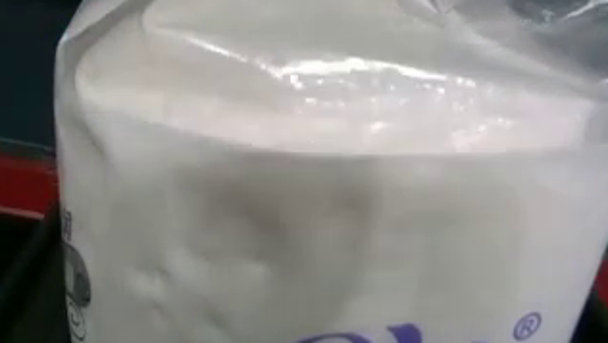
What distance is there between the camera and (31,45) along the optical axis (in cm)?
40.2

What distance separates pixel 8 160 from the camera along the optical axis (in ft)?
1.16

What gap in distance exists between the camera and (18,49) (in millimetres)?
398

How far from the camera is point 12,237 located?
0.72 meters
